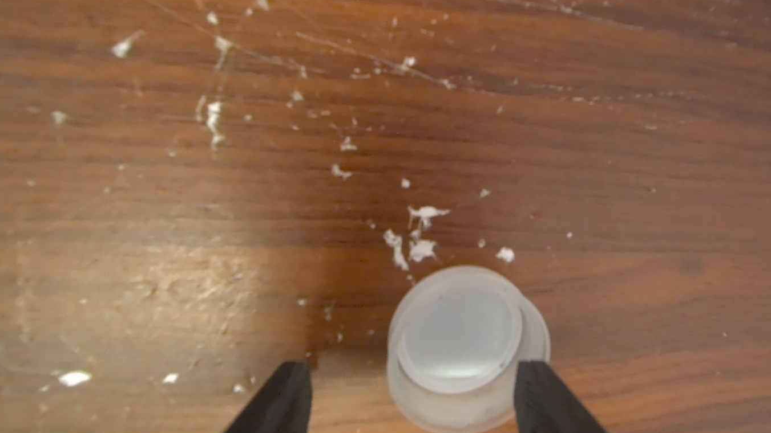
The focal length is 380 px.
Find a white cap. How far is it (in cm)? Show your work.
Position in the image: (467, 325)
Endpoints: (414, 424), (506, 280)
Size in the image = √((506 − 414)² + (424 − 280)²) = 171 px
Real size ≈ 4.9 cm
Depth = focal length × real size / size in the image = 380 × 4.9 / 171 = 10.9 cm
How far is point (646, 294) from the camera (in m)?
0.118
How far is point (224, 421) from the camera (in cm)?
10.6
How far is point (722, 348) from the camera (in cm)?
12.8
